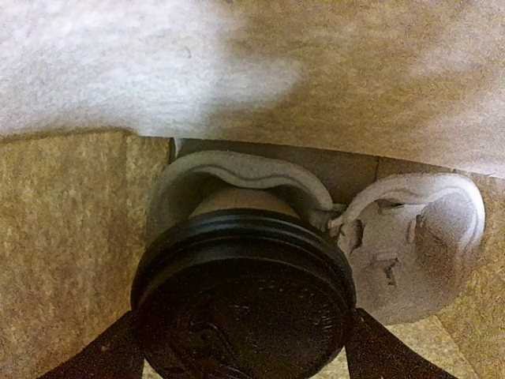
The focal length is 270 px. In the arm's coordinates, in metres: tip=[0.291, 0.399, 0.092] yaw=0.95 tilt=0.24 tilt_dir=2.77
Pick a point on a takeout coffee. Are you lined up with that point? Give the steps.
Takeout coffee: at (245, 308)
Where the gripper would land: (245, 328)
Offset right in the image: about 0.001 m
Offset up in the image: about 0.018 m
Image right, in the arm's axes = (cos(yaw), sin(yaw)) = (cos(0.95), sin(0.95)) = (0.582, 0.813)
Image up, in the arm's axes = (-sin(yaw), cos(yaw)) = (-0.813, 0.582)
Move = offset right * image right + offset up * image up = 0.001 * (0.582, 0.813) + 0.018 * (-0.813, 0.582) = (-0.014, 0.011) m
Goal = tip + move = (0.291, 0.399) + (-0.014, 0.011) = (0.277, 0.410) m
Length of the move = sqrt((-0.014)^2 + 0.011^2) = 0.018 m
Lined up (within 0.02 m)? 0.018 < 0.02, so yes
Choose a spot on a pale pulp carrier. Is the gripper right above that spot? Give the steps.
Pale pulp carrier: at (418, 238)
Where the gripper would land: (245, 328)
Offset right in the image: about 0.124 m
Offset up in the image: about -0.003 m
Image right, in the arm's axes = (cos(yaw), sin(yaw)) = (cos(0.95), sin(0.95)) = (0.582, 0.813)
Image up, in the arm's axes = (-sin(yaw), cos(yaw)) = (-0.813, 0.582)
Move = offset right * image right + offset up * image up = 0.124 * (0.582, 0.813) + (-0.003) * (-0.813, 0.582) = (0.075, 0.099) m
Goal = tip + move = (0.291, 0.399) + (0.075, 0.099) = (0.366, 0.498) m
Length of the move = sqrt(0.075^2 + 0.099^2) = 0.124 m
Lined up (within 0.02 m)? 0.124 >= 0.02, so no
